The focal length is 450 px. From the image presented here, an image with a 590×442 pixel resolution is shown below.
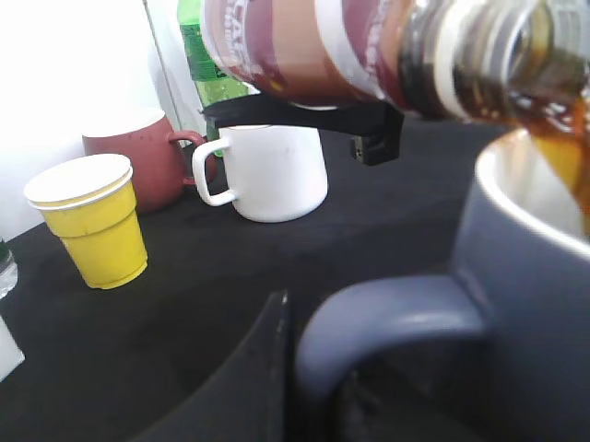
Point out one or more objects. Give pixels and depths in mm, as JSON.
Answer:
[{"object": "red mug", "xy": [138, 152], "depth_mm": 410}, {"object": "white mug", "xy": [272, 170], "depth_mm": 354}, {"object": "yellow cup", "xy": [97, 216], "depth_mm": 308}]

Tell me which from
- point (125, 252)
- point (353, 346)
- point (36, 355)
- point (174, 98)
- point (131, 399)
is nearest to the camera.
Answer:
point (353, 346)

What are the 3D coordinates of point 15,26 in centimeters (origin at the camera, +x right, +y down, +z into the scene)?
(-25.8, -16.6, 42.2)

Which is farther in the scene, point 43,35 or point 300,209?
point 43,35

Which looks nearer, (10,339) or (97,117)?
(10,339)

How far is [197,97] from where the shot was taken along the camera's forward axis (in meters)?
0.61

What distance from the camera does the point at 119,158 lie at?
13.45 inches

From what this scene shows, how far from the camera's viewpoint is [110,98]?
0.51 meters

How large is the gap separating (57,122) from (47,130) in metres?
0.01

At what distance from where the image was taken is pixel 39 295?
1.120 feet

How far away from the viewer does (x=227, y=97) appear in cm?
49.8

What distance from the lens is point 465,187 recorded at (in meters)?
0.38

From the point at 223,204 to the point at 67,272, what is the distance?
13.8 cm

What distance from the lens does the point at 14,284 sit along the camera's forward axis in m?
0.36

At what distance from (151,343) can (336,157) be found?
26.7cm

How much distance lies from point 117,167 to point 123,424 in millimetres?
176

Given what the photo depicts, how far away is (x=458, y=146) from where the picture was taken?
443 mm

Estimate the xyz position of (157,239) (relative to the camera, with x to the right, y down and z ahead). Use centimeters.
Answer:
(-11.6, 2.9, 38.3)
